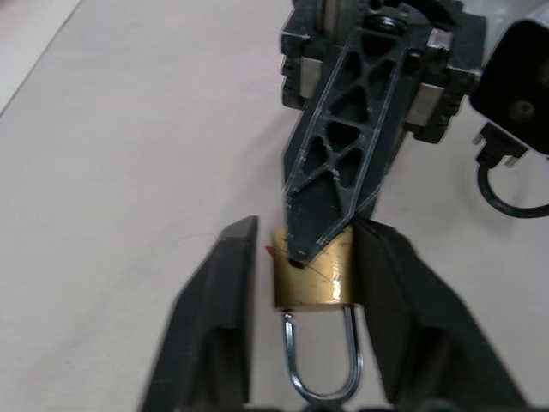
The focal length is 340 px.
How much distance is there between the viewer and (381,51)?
0.100 m

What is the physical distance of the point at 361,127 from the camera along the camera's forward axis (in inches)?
3.57

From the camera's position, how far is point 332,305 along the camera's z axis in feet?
0.296

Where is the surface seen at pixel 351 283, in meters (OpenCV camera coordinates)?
(0.021, 0.021, 0.091)

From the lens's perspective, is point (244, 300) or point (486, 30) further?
point (486, 30)

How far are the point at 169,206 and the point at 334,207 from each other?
150 mm

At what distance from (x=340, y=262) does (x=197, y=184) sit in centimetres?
14.7

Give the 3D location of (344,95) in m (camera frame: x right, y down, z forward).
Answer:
(0.020, -0.031, 0.096)

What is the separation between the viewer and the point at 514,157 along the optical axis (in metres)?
0.132

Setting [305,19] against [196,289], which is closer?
[196,289]

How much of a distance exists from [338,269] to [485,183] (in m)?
0.104

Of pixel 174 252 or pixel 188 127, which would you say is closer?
pixel 174 252

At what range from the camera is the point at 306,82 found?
0.118 meters

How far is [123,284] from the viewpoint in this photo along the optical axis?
187 mm

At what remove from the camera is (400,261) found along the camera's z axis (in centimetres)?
7.5

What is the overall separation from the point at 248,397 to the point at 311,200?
48 millimetres

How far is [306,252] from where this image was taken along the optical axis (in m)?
0.093

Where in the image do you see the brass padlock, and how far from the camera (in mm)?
[313, 278], 91 mm
